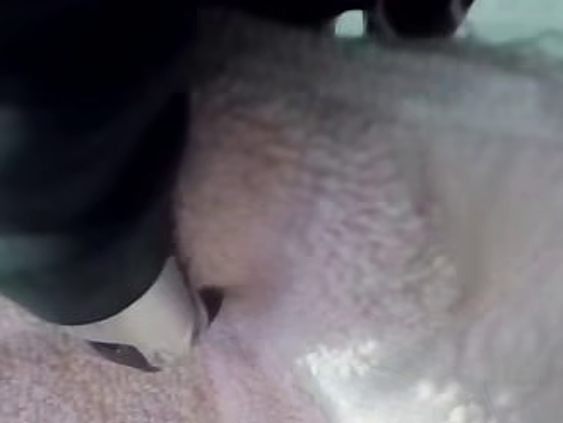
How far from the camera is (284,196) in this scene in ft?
0.282

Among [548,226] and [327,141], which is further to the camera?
[548,226]

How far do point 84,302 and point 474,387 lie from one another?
0.080 m

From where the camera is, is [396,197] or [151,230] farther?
[396,197]

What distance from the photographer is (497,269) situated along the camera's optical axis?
10.7cm

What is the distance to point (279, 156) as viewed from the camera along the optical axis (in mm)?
83

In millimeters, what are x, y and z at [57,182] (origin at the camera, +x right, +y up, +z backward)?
(-21, 3, -47)

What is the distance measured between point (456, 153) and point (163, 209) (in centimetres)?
6.0

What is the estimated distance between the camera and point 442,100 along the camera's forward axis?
9.6 cm

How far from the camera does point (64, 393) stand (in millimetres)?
96

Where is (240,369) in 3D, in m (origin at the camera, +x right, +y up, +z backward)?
(-0.008, -0.033, -0.104)

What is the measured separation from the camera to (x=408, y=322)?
10.1 centimetres

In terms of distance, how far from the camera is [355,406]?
0.104 meters

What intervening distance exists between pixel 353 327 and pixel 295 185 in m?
0.031

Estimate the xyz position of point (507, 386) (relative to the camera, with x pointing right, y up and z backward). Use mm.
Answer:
(45, -35, -107)

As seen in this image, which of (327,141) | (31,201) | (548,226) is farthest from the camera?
(548,226)

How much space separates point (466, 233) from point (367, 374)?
32 mm

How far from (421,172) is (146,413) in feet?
0.232

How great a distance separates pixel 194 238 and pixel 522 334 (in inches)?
2.72

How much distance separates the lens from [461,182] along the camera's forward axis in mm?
103

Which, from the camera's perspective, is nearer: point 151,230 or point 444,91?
point 151,230

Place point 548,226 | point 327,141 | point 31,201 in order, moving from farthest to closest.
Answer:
point 548,226, point 327,141, point 31,201

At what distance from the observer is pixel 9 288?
0.056 meters
